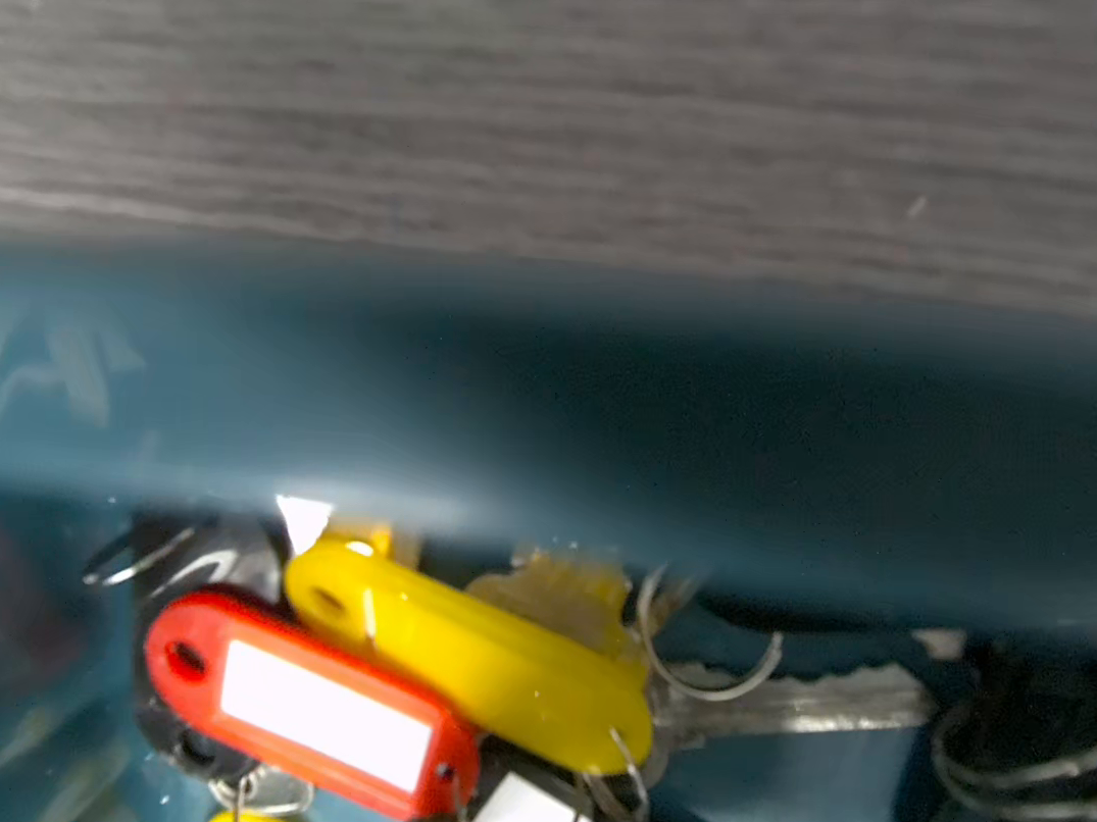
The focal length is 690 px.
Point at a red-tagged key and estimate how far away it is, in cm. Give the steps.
Pixel: (257, 685)
Endpoints: (147, 631), (473, 788)
Apparent size = √((473 - 147)² + (788 - 631)²) = 362 px
Real size ≈ 4.5 cm
Depth = focal length · real size / apparent size = 690 · 4.5 / 362 = 8.6 cm
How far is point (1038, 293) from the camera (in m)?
0.068
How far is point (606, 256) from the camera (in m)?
0.077
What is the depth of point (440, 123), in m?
0.076
